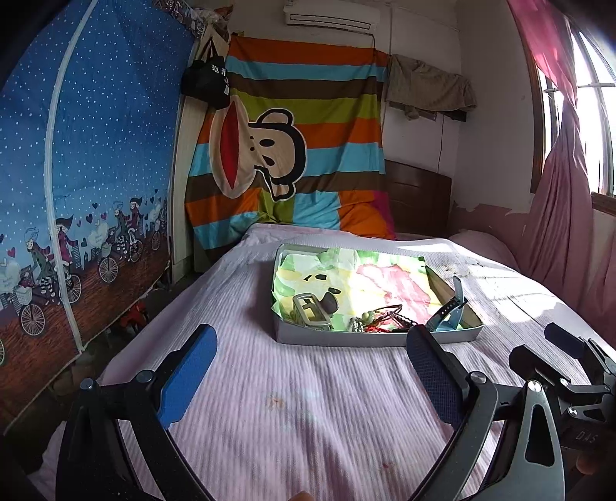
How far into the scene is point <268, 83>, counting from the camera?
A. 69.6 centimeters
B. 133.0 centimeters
B
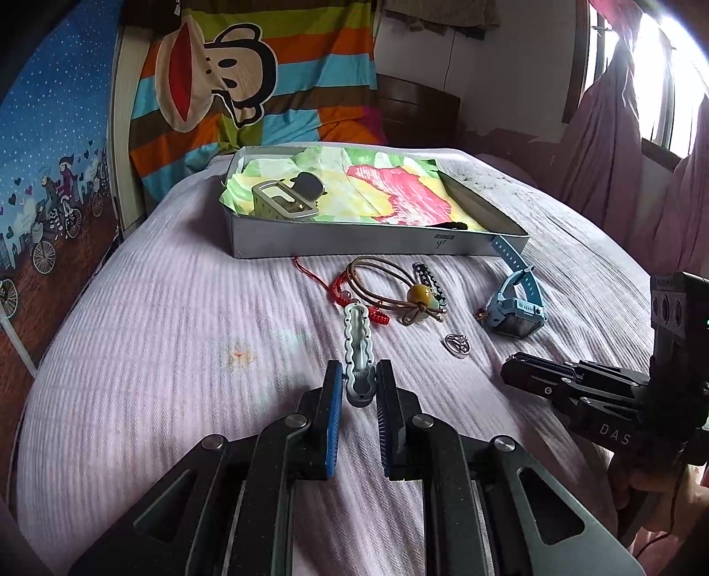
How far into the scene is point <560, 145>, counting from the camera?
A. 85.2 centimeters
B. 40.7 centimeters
A
